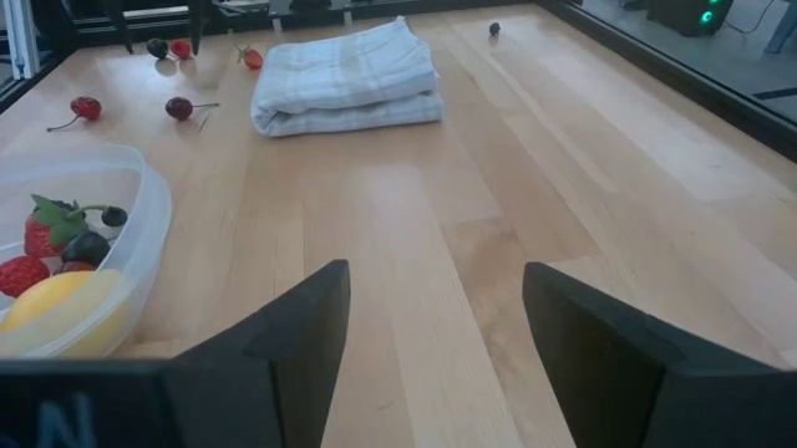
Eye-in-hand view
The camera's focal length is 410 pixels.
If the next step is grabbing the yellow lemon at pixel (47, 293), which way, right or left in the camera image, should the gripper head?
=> Left
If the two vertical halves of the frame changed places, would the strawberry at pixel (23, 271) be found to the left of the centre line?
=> No
